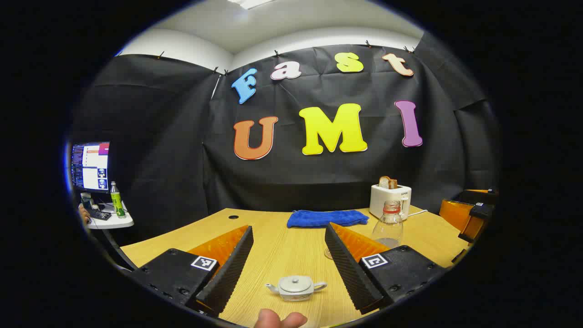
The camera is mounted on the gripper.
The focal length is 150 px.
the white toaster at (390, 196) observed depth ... 44.9 cm
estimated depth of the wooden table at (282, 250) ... 37.7 cm
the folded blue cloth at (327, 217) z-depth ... 56.2 cm
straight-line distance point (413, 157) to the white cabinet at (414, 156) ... no white cabinet visible
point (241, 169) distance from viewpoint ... 83.6 cm
